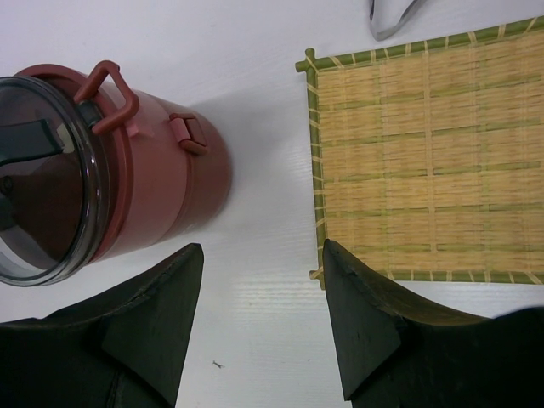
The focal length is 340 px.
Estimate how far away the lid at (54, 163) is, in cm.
22.0
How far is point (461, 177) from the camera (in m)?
0.291
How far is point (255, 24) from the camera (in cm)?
34.3
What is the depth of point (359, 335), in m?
0.088
